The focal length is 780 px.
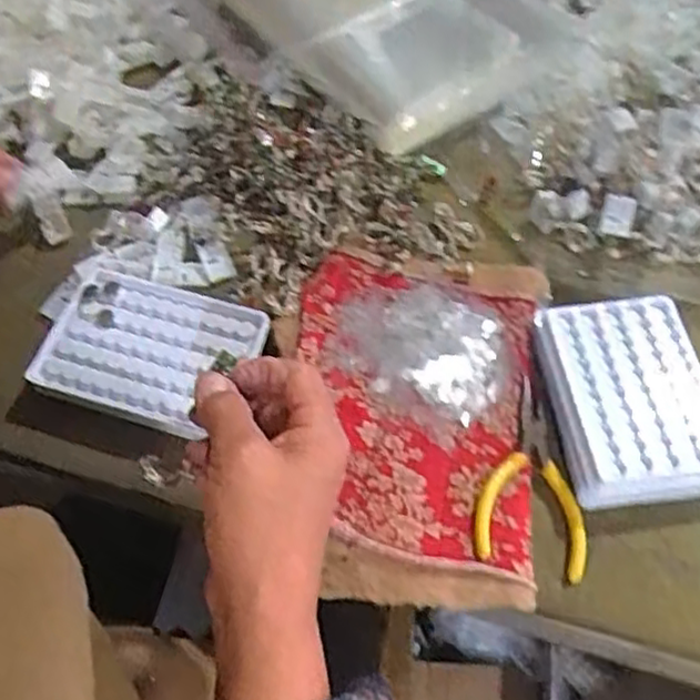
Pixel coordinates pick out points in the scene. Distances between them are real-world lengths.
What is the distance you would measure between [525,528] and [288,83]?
0.39 m

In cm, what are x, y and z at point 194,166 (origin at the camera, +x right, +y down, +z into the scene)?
(-11.3, -13.3, 56.6)

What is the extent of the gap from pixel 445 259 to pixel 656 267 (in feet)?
0.49

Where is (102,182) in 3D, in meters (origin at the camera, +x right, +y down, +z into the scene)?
(-0.182, -0.124, 0.575)

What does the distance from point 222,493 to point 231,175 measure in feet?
0.99

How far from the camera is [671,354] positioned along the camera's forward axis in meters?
0.50

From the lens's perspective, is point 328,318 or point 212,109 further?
point 212,109

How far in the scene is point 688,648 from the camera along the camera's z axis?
435 millimetres

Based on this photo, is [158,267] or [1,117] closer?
[158,267]

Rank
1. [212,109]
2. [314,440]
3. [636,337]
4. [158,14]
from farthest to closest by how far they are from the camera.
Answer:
[158,14] → [212,109] → [636,337] → [314,440]

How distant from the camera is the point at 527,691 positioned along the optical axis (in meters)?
0.86

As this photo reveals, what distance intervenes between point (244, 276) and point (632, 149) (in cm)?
28.6

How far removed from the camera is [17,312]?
0.54 metres

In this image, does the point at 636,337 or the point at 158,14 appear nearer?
the point at 636,337

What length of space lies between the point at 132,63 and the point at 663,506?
0.52 metres

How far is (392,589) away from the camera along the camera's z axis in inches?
17.28

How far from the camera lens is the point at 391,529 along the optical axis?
44.9 cm

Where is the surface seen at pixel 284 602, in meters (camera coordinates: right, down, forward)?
(-0.026, 0.100, 0.310)

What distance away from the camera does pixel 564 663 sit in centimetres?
103.7

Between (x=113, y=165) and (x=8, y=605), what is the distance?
0.39m

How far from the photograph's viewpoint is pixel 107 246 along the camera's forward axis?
1.796 feet

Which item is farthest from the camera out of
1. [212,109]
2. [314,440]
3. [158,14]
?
[158,14]

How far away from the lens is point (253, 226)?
55.1 cm
